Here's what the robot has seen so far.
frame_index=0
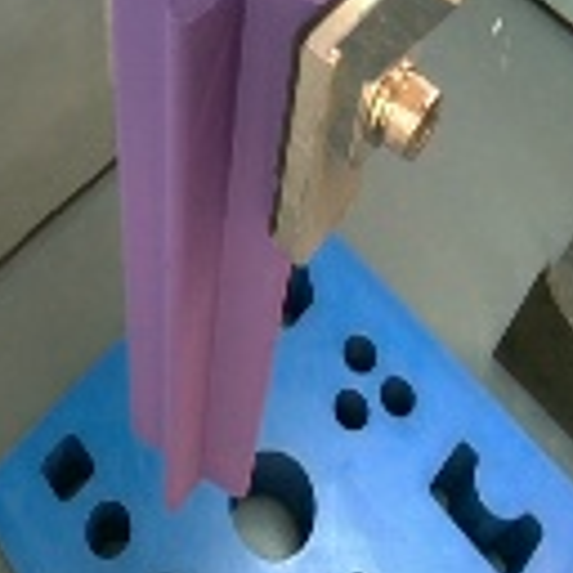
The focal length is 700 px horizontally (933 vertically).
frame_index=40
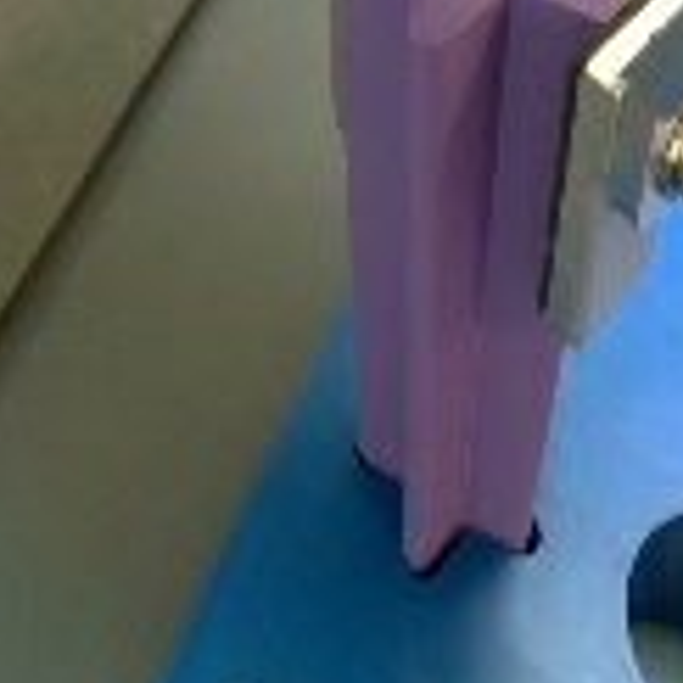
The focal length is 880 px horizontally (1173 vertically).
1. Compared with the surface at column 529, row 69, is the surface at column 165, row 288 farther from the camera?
yes
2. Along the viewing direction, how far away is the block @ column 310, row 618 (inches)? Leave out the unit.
7.6
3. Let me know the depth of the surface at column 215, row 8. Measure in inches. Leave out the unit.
14.4
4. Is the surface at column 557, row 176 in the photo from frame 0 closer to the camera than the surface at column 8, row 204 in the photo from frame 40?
no
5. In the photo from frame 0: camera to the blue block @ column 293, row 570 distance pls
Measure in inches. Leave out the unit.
13.6
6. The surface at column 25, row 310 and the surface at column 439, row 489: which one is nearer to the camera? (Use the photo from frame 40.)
surface at column 439, row 489
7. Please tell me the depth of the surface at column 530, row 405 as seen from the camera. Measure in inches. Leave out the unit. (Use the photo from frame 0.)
18.0
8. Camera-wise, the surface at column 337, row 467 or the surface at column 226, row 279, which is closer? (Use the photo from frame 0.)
surface at column 226, row 279
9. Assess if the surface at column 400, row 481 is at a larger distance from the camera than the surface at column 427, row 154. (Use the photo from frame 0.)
no
